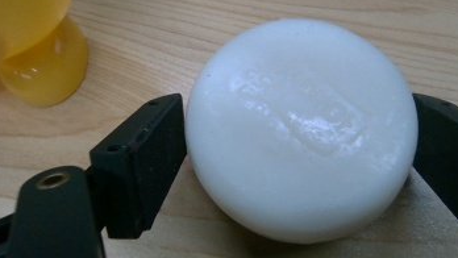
Operator: After a top-bottom mirror of this image, would the soap sit in the right or left half?
Robot: right
Operator: If the robot shifts sideways to the camera's right, does it go toward or away from the yellow bowl at x=41, y=74?
Robot: away from
